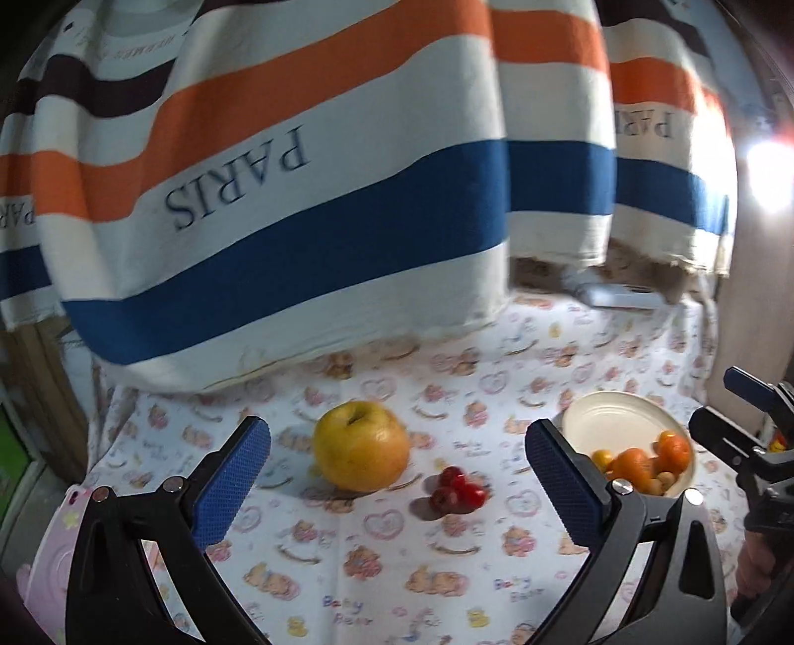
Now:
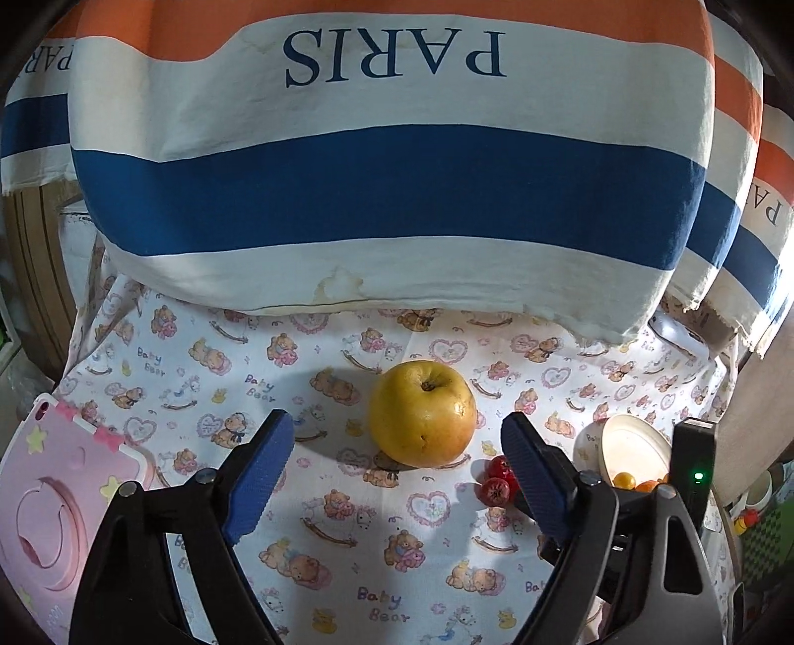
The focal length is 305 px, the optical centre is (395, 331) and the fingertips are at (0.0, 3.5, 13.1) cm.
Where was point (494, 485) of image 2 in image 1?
[440, 493]
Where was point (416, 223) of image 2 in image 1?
[282, 299]
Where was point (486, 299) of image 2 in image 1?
[354, 337]
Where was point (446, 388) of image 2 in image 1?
[363, 419]
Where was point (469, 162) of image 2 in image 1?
[302, 241]
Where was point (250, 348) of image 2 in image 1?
[225, 424]
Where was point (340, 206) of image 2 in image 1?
[234, 303]
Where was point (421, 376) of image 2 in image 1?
[347, 414]
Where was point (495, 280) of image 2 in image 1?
[352, 320]
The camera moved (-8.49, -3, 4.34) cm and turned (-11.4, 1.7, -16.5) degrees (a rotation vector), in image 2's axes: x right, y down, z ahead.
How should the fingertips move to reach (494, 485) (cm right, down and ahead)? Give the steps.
Match in image 1: (440, 493)
Lens distortion: too large to triangulate
Estimated depth ≈ 22.0 cm
Right of the camera ≈ 8.2 cm
Down from the camera ≈ 12.7 cm
From the fingertips = (right, down, depth) − fingertips = (8.2, 12.7, 22.0) − (0.0, 3.5, 13.1) = (8.2, 9.2, 8.9) cm
Between the fingers? no
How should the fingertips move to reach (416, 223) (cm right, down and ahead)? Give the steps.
Match in image 1: (282, 299)
Lens distortion: small
Corrected for the turn = (282, 299) rotated by (11.4, -1.7, 16.5) degrees = (289, 201)
Parallax in x = 289 − 416 = -127 px
Pixels from centre = 289 − 395 = -106 px
Depth = (focal length × move right − pixels from centre × move ahead) ÷ parallax = (305 × (-8.49) − (-106) × 4.34) ÷ (-127) = (-2589.45 − (-460.04)) ÷ (-127) = -2129.41 ÷ (-127) = 16.8 cm
Right of the camera ≈ 1.2 cm
Down from the camera ≈ -6.2 cm
From the fingertips = (right, down, depth) − fingertips = (1.2, -6.2, 16.8) − (0.0, 3.5, 13.1) = (1.2, -9.7, 3.7) cm
Between the fingers? no
